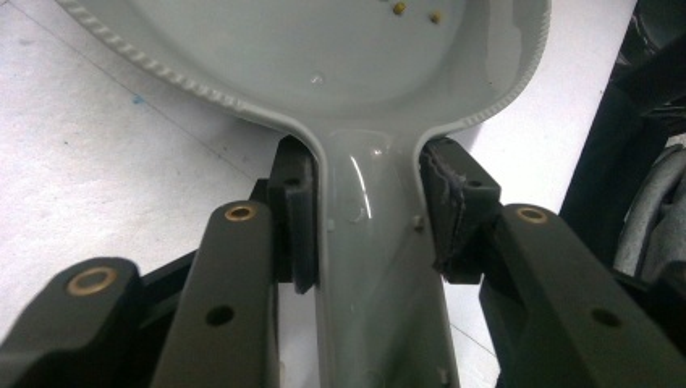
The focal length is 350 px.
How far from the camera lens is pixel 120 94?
10.5cm

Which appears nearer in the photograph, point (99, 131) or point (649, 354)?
point (649, 354)

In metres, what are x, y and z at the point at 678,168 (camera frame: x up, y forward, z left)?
(0.020, 0.276, -0.265)

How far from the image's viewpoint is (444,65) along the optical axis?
0.447 feet

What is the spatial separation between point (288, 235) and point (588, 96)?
0.179 meters

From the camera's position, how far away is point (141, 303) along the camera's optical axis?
0.063 meters

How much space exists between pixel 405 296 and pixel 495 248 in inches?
0.89

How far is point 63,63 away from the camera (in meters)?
0.101

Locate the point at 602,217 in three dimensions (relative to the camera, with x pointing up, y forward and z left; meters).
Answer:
(-0.018, 0.267, -0.199)

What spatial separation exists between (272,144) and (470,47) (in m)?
0.086

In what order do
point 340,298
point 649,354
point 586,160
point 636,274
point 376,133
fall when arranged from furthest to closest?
point 586,160 → point 636,274 → point 376,133 → point 340,298 → point 649,354

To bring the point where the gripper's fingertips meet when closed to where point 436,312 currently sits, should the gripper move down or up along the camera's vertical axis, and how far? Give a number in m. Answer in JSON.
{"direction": "down", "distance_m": 0.031}

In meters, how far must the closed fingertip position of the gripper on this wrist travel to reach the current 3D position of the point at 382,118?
0.022

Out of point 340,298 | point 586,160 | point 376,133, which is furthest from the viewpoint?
point 586,160

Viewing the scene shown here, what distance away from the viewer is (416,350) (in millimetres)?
74

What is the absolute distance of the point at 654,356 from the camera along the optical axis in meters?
0.047

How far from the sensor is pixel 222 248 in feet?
0.218

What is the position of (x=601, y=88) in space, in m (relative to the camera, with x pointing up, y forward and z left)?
(0.056, 0.183, -0.136)

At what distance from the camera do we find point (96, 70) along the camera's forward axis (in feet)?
0.341

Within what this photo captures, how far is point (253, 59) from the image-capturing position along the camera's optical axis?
110mm

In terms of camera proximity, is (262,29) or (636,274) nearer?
(262,29)

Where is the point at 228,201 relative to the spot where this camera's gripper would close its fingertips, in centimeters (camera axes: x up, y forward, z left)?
(-0.7, 0.2, 4.1)

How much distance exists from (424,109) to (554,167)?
82mm

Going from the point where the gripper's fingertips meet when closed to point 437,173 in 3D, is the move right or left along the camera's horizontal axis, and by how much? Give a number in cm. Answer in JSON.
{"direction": "right", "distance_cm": 1.9}

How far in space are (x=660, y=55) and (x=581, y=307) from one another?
0.479 metres

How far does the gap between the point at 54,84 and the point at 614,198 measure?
13.58 inches

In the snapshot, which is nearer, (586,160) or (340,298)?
(340,298)
